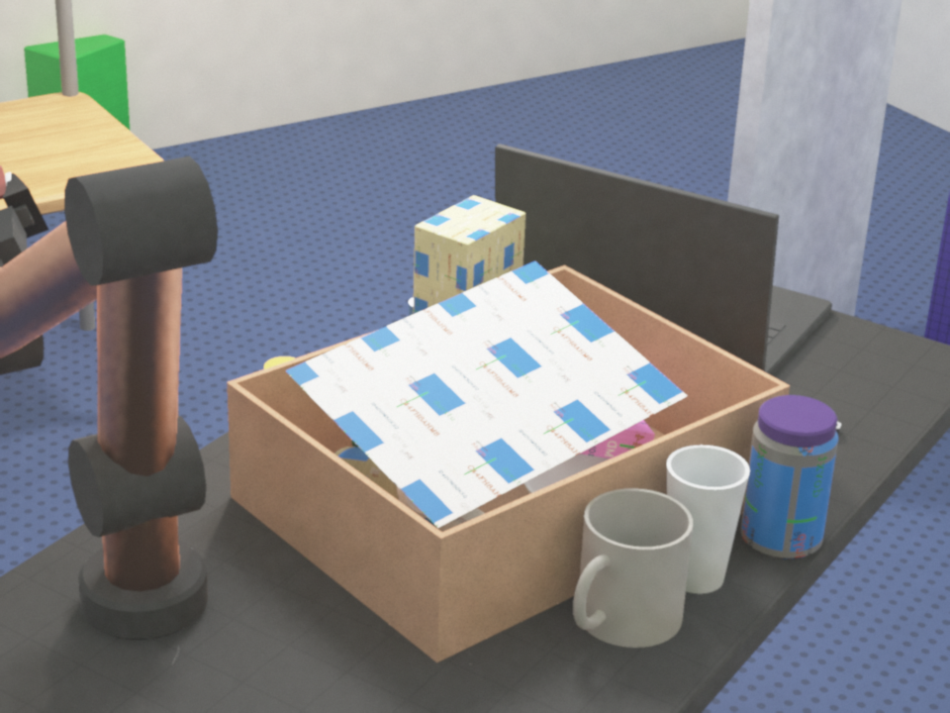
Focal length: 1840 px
Operator: Estimate the camera's range to the mug seen at <629, 576>. In m, please.
Robot: 1.47m
Operator: Find the depth of the jar seen at <790, 476>. In m, please.
Robot: 1.57m
Operator: distance from camera to the laptop seen at <662, 252> in m?
Robot: 1.86m
Operator: Find the depth of the spot at <243, 115>. In m, please.
Robot: 4.27m
Operator: Is the spot at <688, 98> located more distant from the camera compared to the spot at <596, 298>?
Robot: yes
Operator: For my depth test, please say which of the spot at <435, 155> and the spot at <328, 506> is the farther object.
Robot: the spot at <435, 155>
Operator: Range to the spot at <458, 476> in m?
Robot: 1.54m
Operator: Does the gap between the lens and the spot at <523, 259> exceed 4m?
Robot: no
